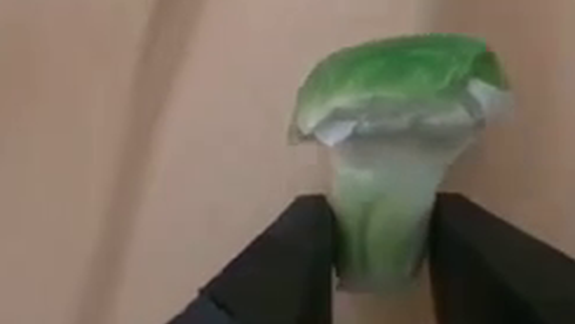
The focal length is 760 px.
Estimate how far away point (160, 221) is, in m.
0.123
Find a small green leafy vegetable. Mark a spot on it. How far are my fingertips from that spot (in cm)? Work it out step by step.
Where the fingertips would meet: pixel (375, 239), depth ≈ 11.0 cm
Small green leafy vegetable: pixel (400, 97), depth ≈ 9.6 cm
Forward = object depth - fingertip depth = 9.6 - 11.0 = -1.4 cm
Right of the fingertips ≈ 0.2 cm
Down from the fingertips ≈ -2.0 cm
Straight-line distance = sqrt(forward^2 + right^2 + down^2) = sqrt((-1.4)^2 + 0.2^2 + (-2.0)^2) = 2.4 cm
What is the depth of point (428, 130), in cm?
9.7
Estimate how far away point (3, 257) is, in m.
0.124
